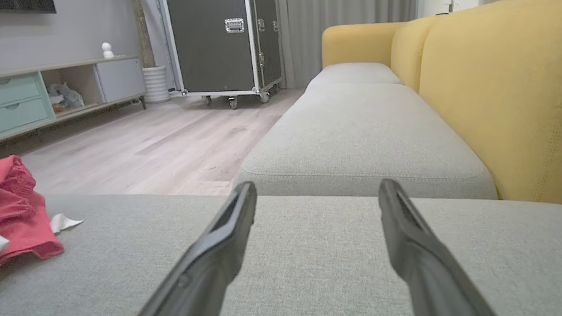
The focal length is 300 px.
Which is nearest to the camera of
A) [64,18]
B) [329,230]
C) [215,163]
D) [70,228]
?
[329,230]

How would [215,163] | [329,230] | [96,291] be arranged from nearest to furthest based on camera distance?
1. [96,291]
2. [329,230]
3. [215,163]

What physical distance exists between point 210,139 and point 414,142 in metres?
1.525

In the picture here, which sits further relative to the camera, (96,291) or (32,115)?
(32,115)

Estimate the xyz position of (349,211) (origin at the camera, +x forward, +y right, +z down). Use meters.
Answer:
(0.399, 0.092, 0.072)

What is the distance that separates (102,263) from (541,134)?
0.673 metres

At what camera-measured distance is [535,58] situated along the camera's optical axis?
0.491m

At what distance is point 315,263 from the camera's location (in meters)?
0.301

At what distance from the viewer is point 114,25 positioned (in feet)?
9.974

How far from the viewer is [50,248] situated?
0.361 metres

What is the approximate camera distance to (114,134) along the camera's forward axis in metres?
2.316

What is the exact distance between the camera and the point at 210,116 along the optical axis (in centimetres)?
258.4

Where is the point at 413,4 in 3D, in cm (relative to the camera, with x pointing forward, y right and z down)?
(307.0, 138.5, -161.1)

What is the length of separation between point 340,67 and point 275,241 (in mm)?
2135

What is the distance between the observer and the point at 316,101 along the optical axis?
3.717 ft

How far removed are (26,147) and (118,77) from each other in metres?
0.868

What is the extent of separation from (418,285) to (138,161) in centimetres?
185.2

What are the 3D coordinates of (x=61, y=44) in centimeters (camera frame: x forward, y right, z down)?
(252.8, -170.9, -88.5)

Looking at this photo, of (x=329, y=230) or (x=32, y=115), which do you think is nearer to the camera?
(x=329, y=230)

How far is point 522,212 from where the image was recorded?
0.371 m

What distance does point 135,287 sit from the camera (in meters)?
0.299

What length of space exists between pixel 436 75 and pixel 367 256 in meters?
1.064

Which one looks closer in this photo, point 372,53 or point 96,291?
point 96,291
